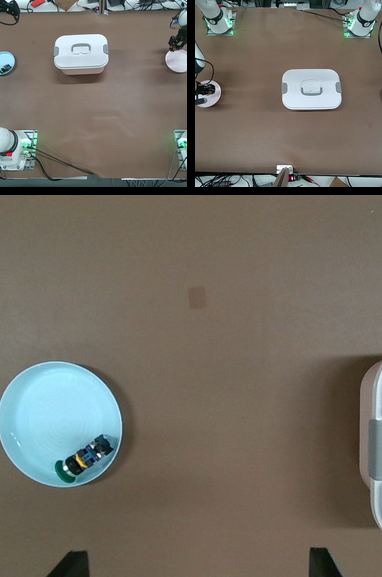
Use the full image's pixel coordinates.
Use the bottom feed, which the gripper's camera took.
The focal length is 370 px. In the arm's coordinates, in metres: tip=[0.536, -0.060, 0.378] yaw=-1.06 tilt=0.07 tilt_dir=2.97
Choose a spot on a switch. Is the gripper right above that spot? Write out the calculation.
Switch: at (86, 459)
Spot straight below the gripper: (230, 419)
Error right in the picture: about -0.202 m
Error up in the picture: about -0.048 m
Picture right, in the arm's axes = (cos(yaw), sin(yaw)) = (cos(-1.06), sin(-1.06)) = (0.489, -0.872)
Picture up, in the arm's axes = (-sin(yaw), cos(yaw)) = (0.872, 0.489)
Move = error right * picture right + error up * picture up = -0.202 * (0.489, -0.872) + (-0.048) * (0.872, 0.489) = (-0.141, 0.153) m
Target = tip + move = (0.536, -0.060) + (-0.141, 0.153) = (0.395, 0.093) m
Length of the move = sqrt((-0.141)^2 + 0.153^2) = 0.208 m
Lined up (within 0.02 m)? 0.208 >= 0.02, so no
